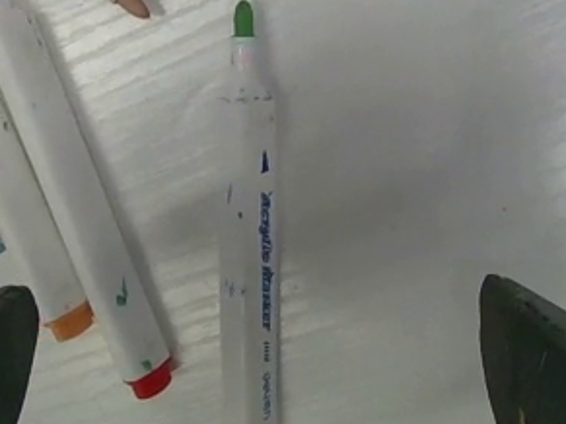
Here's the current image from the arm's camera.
Question: At what distance from the camera does the spot at <24, 218> appear? Measure in cm. Tell me briefly.
Answer: Estimated at 17.9 cm.

Question: Let me know the depth of the spot at <508, 22>. Measure in cm. Tell me briefly.
Answer: Somewhere near 15.7 cm.

Question: how far the spot at <142, 251> from the spot at <508, 22>
Measure in cm. Tell me briefly.
Answer: Roughly 9.7 cm.

Question: How far does the spot at <310, 43> lie from the point of view of this shot? Measure in cm. Tell me briefly.
Answer: Around 16.4 cm.

Question: Depth to the spot at <378, 308>, please. Measure in cm. Tell me briefly.
Answer: It's roughly 17.9 cm from the lens.

